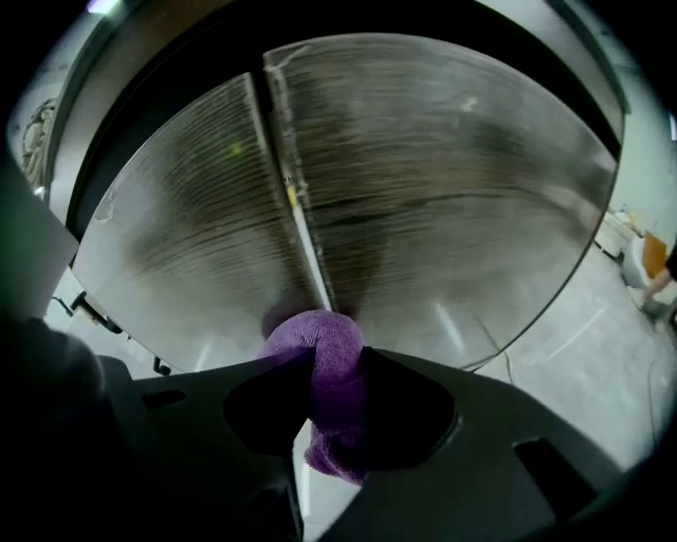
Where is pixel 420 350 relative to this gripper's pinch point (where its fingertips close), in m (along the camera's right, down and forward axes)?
(0.100, 0.040, 0.054)

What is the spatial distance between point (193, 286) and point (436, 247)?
15.9cm

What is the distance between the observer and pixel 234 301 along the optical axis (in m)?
0.098

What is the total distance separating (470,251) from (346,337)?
0.311 feet

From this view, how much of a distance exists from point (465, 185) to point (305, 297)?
11.4cm

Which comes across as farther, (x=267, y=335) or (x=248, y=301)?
(x=267, y=335)

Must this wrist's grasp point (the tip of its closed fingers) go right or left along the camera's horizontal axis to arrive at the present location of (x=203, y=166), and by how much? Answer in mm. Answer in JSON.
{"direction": "left", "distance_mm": 52}

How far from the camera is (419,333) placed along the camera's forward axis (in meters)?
0.136

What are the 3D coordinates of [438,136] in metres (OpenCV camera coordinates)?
(0.040, -0.054, 0.047)

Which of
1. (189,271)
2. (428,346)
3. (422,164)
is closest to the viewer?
(422,164)

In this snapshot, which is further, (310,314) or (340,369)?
(310,314)

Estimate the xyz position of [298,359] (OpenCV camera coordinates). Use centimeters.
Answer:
(-2.3, 5.0, 8.1)

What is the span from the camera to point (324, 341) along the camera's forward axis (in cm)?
9.4

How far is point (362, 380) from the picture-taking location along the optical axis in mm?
87

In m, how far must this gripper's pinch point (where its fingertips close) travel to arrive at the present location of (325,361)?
0.020

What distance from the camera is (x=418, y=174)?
0.192ft

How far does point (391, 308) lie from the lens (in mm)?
110

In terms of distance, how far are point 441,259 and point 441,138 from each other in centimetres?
6.5

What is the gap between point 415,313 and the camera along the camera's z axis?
11.6 cm

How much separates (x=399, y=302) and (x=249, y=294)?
0.332ft

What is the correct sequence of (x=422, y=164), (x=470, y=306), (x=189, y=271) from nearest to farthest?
(x=422, y=164) < (x=189, y=271) < (x=470, y=306)

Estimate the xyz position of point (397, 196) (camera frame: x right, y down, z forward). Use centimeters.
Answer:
(2.5, -3.2, 6.5)

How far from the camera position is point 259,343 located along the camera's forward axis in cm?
13.2

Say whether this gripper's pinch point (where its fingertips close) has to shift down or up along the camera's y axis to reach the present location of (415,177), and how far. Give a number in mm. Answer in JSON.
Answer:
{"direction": "up", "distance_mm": 93}

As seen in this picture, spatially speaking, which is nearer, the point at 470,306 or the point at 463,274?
the point at 463,274

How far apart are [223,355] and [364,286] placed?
18.3 centimetres

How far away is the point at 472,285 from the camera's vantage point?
0.102m
